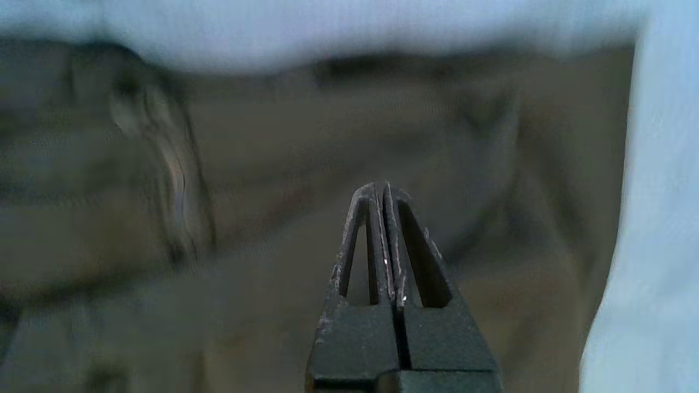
> Is the gap between the camera and the point at <677, 219> smaller than 40 centimeters? Reply YES or NO.
YES.
> How far is the point at <666, 339> from where the picture was taken? Use a full sentence.
The point at <666, 339> is at a depth of 25.8 centimeters.
> How far away does the point at <653, 242> sit from the point where this was shot? Use a full sentence.
The range from the camera to the point at <653, 242> is 24.7 centimeters.
> What's the distance from my viewpoint to the point at <656, 254>? Use a full sentence.
From the viewpoint of this photo, the point at <656, 254> is 24.8 centimeters away.
> Find the distance between the point at <671, 285> and the camera. Use a full sentence.
The point at <671, 285> appears at a camera distance of 25.1 centimeters.
